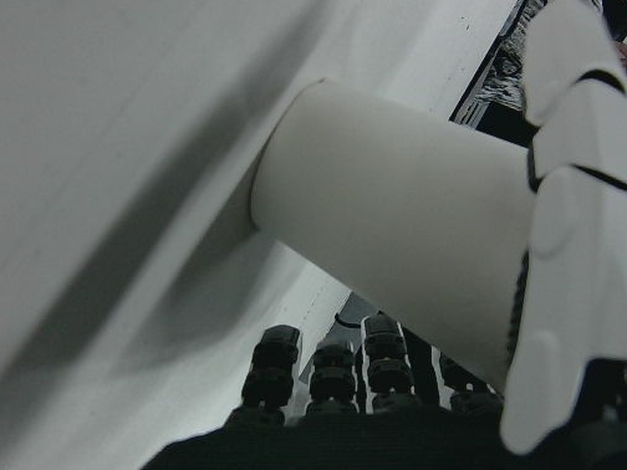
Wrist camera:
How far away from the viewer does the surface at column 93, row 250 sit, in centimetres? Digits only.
11.6

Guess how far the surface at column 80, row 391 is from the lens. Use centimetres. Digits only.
14.1

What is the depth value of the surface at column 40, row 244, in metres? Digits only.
0.101

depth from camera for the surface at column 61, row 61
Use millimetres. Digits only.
85

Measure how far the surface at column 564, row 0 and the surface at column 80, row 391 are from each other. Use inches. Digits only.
5.5

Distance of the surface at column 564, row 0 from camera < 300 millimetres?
Yes

